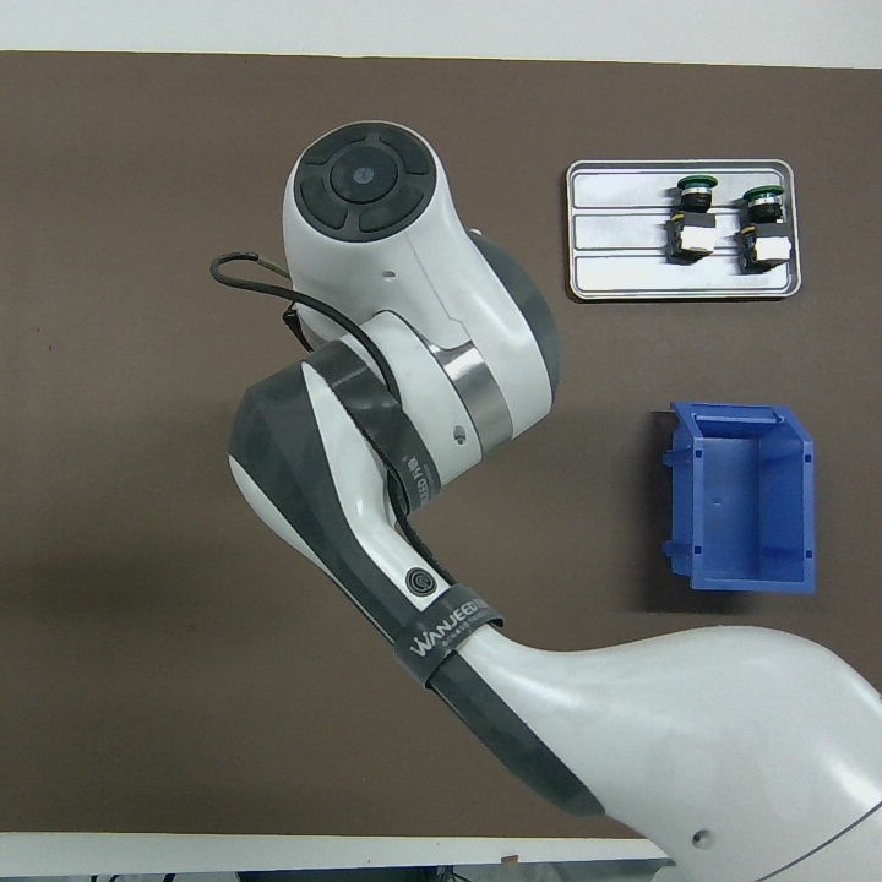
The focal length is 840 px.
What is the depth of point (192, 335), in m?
0.863
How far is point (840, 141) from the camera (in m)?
0.883
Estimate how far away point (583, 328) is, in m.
0.865
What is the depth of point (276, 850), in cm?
81.7
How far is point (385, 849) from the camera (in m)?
0.817
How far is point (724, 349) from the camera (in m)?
0.858
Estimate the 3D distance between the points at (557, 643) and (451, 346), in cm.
52.6
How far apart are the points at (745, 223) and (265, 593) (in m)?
0.622
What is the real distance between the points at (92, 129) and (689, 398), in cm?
67.6
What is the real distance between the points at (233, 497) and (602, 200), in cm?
49.2
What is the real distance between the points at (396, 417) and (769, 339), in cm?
62.9
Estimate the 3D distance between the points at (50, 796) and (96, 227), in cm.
57.3
